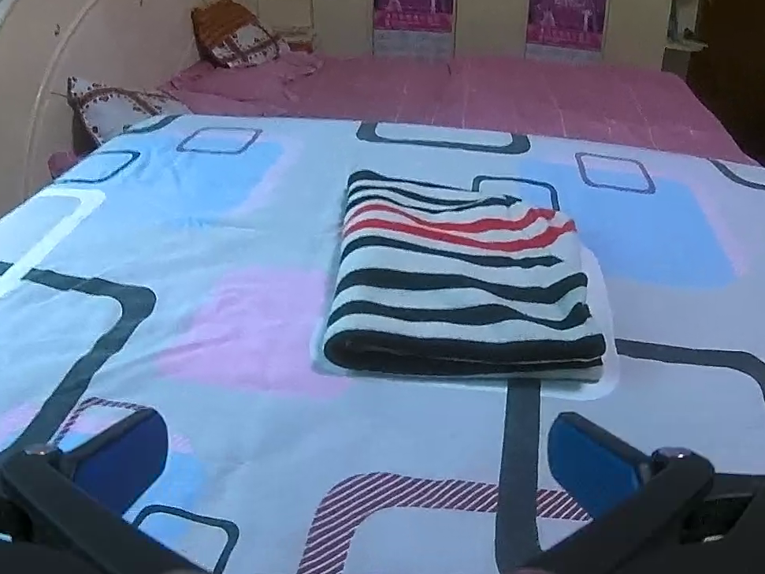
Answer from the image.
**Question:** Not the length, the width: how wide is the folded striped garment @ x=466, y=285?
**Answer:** Roughly 20.9 cm.

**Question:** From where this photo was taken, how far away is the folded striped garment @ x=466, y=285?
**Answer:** Roughly 44.8 cm.

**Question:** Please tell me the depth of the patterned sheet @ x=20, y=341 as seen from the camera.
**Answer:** Roughly 44.2 cm.

